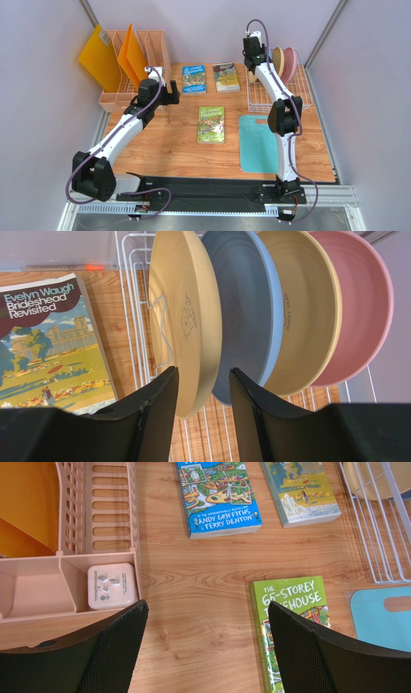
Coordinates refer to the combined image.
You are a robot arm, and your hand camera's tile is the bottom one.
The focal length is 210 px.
Input: does the white charger at (111, 586) fall within 0.12 m of gripper tips
A: Yes B: No
Output: B
